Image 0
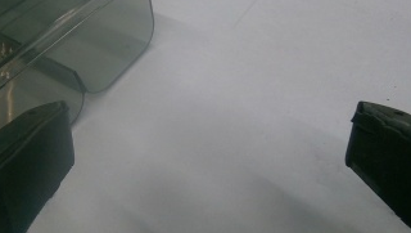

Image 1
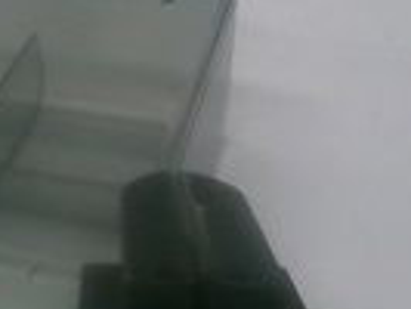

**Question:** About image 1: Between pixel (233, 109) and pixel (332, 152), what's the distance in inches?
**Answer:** The estimated distance from pixel (332, 152) to pixel (233, 109) is 1.4 inches.

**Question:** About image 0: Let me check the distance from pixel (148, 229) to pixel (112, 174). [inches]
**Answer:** The vector from pixel (148, 229) to pixel (112, 174) has a length of 1.1 inches.

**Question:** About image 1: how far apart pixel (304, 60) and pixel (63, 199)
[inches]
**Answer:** The straight-line distance between pixel (304, 60) and pixel (63, 199) is 4.1 inches.

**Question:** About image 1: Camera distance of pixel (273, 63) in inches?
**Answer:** The camera is separated from pixel (273, 63) by 9.7 inches.

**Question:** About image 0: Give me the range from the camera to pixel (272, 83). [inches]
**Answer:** The z-distance from the camera to pixel (272, 83) is 5.9 inches.

